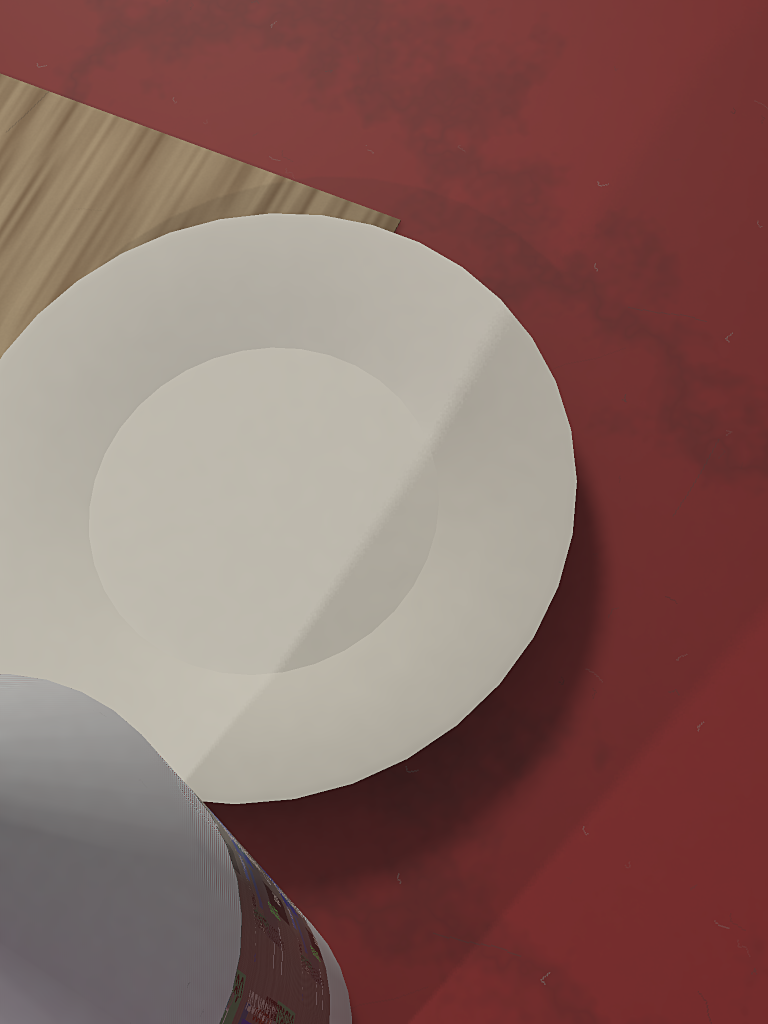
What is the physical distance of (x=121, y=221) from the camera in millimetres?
551

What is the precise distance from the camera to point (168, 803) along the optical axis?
27.9cm

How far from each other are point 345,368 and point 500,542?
2.98 inches

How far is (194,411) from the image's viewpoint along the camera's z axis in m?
0.517

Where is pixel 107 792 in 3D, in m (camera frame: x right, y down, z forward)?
(-0.042, 0.043, 0.266)

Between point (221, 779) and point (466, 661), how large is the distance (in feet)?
0.236

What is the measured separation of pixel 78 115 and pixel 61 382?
0.344 feet

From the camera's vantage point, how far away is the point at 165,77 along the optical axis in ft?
1.875

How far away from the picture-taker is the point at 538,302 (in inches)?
20.60

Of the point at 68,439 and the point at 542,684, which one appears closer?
the point at 542,684

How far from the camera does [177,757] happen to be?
1.527ft

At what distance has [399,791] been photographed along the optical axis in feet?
1.542

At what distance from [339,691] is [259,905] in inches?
5.60

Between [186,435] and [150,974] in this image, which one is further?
[186,435]

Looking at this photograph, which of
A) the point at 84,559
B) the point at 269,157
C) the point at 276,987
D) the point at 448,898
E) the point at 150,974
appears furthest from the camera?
the point at 269,157

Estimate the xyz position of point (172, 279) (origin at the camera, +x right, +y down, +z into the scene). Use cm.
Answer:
(-6.4, -7.0, 52.4)

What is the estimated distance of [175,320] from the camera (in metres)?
0.523
